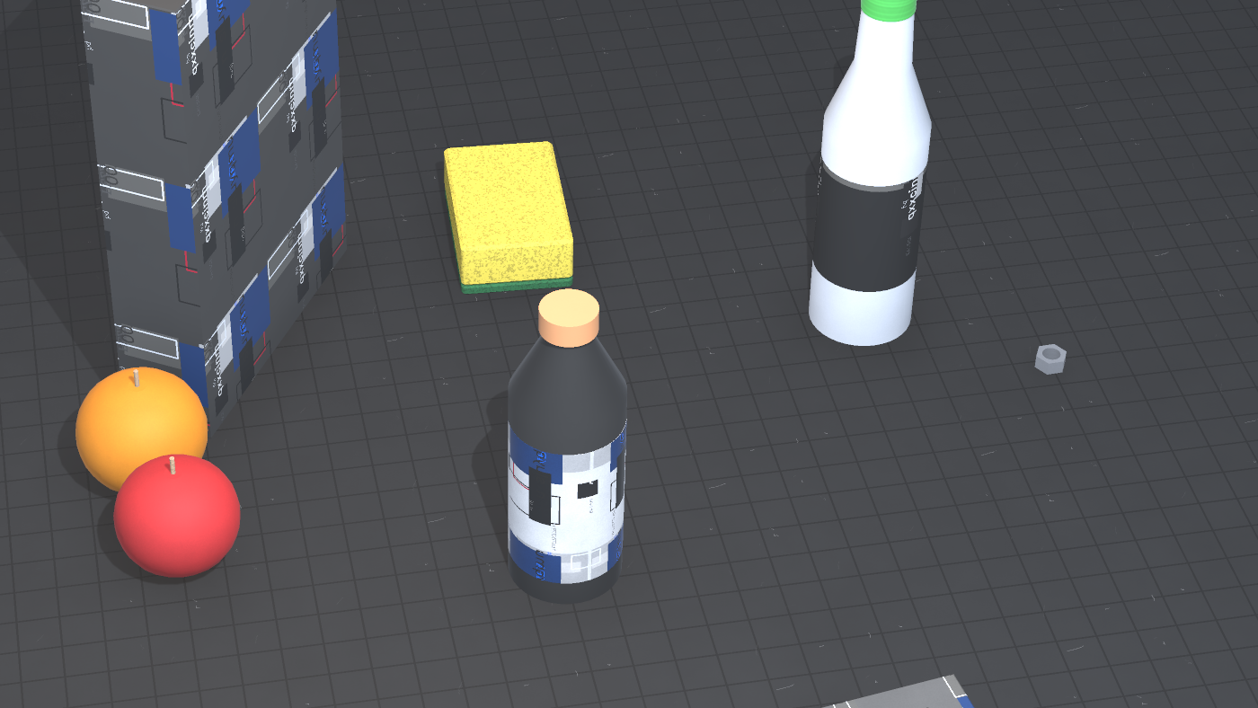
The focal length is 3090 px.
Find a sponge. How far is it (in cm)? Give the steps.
Location: (508, 217)
Endpoints: (449, 221), (566, 213)
Size in the image = √((566 - 449)² + (221 - 213)²) = 117 px
Real size ≈ 6.9 cm
Depth = focal length · real size / size in the image = 3090 · 6.9 / 117 = 182.2 cm
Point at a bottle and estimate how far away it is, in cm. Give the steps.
Location: (872, 185)
Endpoints: (819, 167), (926, 176)
Size in the image = √((926 - 819)² + (176 - 167)²) = 107 px
Real size ≈ 6.0 cm
Depth = focal length · real size / size in the image = 3090 · 6.0 / 107 = 173.3 cm
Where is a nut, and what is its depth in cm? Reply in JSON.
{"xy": [1050, 358], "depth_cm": 178.4}
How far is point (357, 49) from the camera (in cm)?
200.9
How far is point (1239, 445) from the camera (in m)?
1.731
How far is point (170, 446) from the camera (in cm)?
163.9
